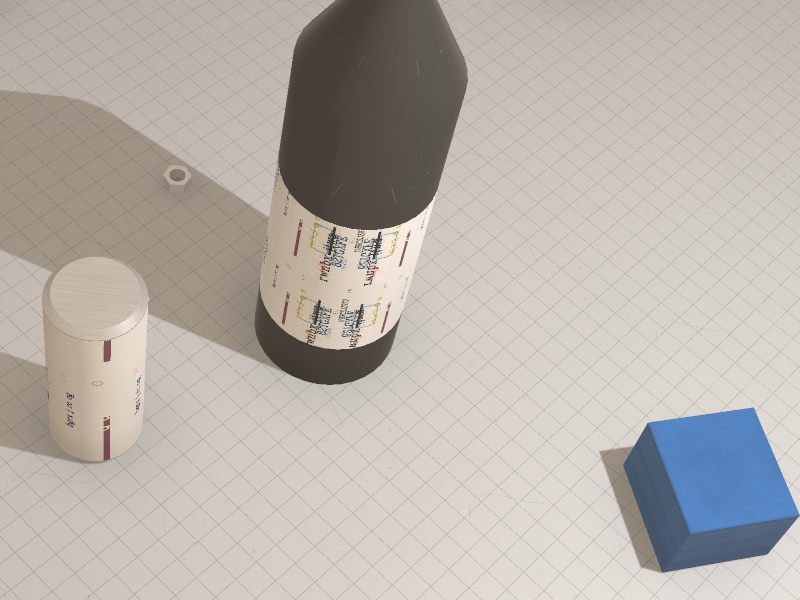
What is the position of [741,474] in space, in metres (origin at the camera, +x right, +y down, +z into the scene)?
(0.195, 0.100, 0.856)

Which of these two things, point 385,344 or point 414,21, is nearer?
point 414,21

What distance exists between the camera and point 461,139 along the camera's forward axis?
1040 mm

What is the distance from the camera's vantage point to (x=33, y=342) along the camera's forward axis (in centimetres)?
89.1

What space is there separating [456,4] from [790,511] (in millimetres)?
469

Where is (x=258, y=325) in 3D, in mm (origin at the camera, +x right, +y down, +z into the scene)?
(-86, 15, 909)

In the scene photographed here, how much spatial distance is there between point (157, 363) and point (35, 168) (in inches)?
6.58

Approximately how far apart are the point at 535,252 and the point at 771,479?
8.94 inches

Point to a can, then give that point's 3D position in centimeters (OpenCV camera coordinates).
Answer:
(95,356), at (-15.4, 2.9, 75.9)

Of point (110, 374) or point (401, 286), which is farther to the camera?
point (401, 286)

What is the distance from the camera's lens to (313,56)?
723 mm

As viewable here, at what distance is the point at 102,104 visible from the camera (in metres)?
1.005

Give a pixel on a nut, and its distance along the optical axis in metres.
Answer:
[177, 184], 0.966 metres

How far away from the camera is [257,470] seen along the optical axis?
2.843 ft

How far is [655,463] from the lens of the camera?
2.831 feet

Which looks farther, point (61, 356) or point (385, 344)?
point (385, 344)

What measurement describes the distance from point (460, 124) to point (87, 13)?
27.3cm

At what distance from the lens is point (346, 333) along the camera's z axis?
86.3cm

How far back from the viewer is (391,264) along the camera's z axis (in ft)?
2.684
